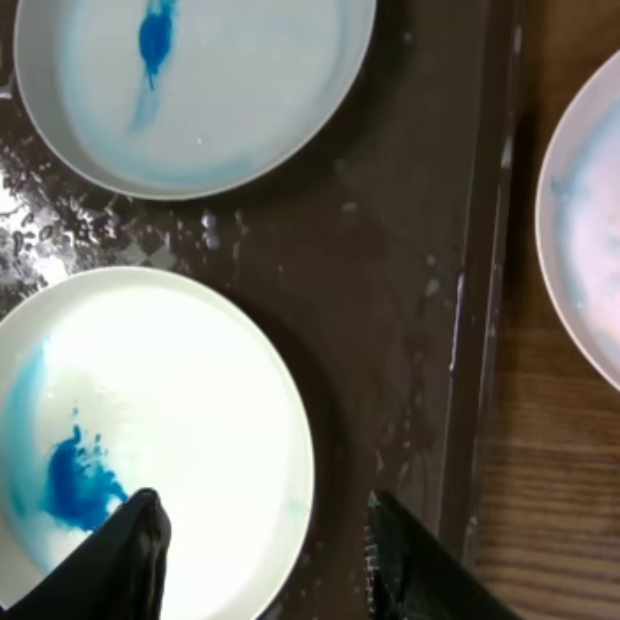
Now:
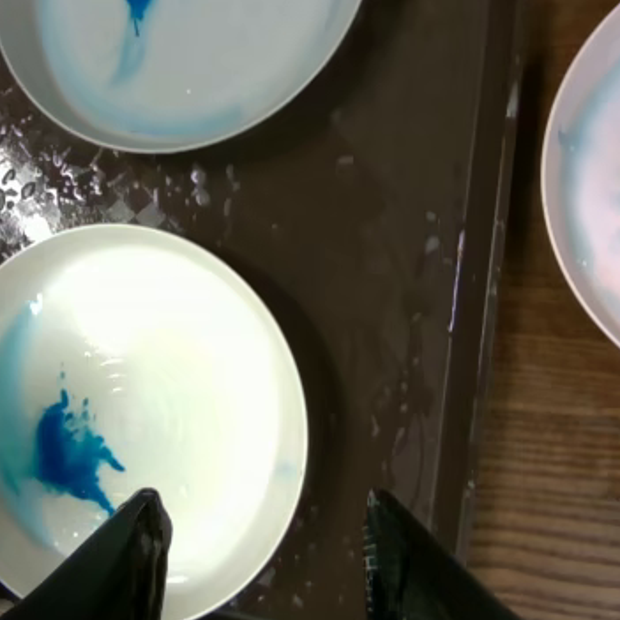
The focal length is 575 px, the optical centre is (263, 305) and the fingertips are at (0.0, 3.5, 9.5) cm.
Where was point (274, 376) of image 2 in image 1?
[282, 413]
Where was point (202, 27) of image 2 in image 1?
[213, 82]
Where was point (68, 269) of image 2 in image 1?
[82, 308]
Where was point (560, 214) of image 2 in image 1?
[555, 258]
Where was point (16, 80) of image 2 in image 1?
[37, 129]
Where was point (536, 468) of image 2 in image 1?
[537, 505]
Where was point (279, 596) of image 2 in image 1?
out of view
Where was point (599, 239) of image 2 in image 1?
[593, 282]
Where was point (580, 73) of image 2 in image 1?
[570, 124]
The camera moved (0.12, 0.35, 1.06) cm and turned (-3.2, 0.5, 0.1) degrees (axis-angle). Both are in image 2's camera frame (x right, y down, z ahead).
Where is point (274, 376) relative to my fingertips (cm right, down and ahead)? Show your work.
Match in image 1: (282, 413)
Lens distortion: small
Corrected for the turn = (282, 413) rotated by (3.2, -0.5, -0.1) degrees = (277, 380)
Disparity in y = 380 - 376 = 4 px, too small to triangulate
Estimated depth ≈ 25.9 cm
Right of the camera = (x - centre x) · depth / focal length = (274 - 263) · 25.9 / 575 = 0.5 cm
Down from the camera = (y - centre y) · depth / focal length = (376 - 305) · 25.9 / 575 = 3.2 cm
From the fingertips = (right, down, depth) - fingertips = (0.5, 3.2, 25.9) - (0.0, 3.5, 9.5) = (0.5, -0.3, 16.4) cm
Between the fingers? no
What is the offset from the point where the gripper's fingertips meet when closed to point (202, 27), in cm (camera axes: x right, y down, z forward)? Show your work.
Match in image 1: (213, 82)
Lens distortion: small, but the shift is too small to rely on once the turn is undone
Estimated depth ≈ 27.7 cm
Right of the camera = (x - centre x) · depth / focal length = (202 - 263) · 27.7 / 575 = -2.9 cm
Down from the camera = (y - centre y) · depth / focal length = (27 - 305) · 27.7 / 575 = -13.4 cm
From the fingertips = (right, down, depth) - fingertips = (-2.9, -13.4, 27.7) - (0.0, 3.5, 9.5) = (-2.9, -16.9, 18.2) cm
Between the fingers? no
